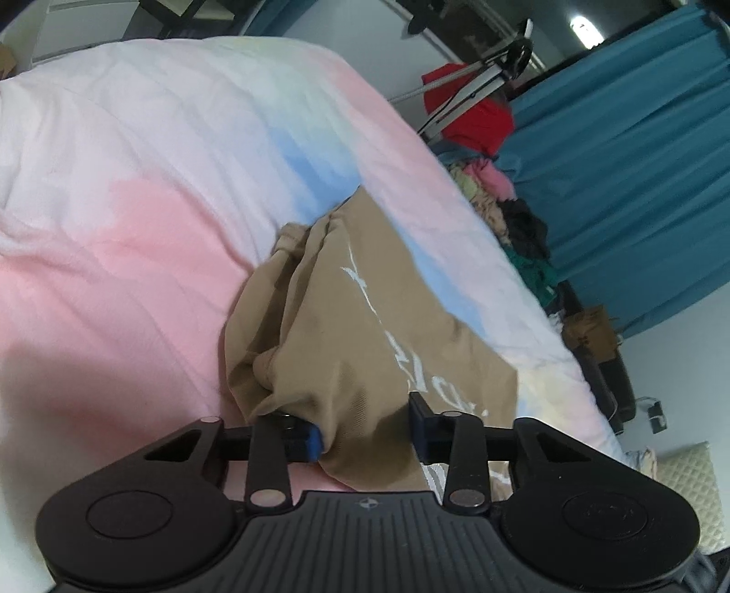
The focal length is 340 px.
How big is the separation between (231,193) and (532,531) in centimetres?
23.8

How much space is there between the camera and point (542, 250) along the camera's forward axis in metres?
1.332

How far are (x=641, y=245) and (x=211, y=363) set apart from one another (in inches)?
79.23

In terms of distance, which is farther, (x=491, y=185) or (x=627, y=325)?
(x=627, y=325)

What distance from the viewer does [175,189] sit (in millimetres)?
172

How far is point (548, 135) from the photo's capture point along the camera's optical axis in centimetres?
123.9

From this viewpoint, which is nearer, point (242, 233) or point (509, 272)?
point (242, 233)

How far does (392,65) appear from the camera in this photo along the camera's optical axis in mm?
1280

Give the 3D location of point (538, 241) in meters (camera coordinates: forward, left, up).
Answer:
(1.329, -0.730, 0.326)

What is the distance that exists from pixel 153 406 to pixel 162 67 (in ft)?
0.957

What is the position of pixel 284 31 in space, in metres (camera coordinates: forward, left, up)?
(1.219, 0.430, 1.427)

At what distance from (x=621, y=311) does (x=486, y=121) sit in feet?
4.693

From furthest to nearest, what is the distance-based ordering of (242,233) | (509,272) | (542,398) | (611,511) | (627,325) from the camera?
(627,325) > (509,272) > (542,398) > (242,233) > (611,511)

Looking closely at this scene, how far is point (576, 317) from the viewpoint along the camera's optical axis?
1.669m

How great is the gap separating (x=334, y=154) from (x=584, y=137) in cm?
148.7

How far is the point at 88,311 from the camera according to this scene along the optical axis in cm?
11.6

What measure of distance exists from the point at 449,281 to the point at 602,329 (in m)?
1.581

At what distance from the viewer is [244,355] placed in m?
0.156

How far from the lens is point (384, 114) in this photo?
50.3 cm

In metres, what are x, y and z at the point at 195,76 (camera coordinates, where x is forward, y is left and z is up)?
(0.229, 0.164, 0.226)

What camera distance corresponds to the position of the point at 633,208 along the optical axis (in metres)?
1.286

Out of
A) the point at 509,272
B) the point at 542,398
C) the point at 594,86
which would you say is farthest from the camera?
the point at 594,86

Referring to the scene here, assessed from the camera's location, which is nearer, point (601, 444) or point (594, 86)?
point (601, 444)
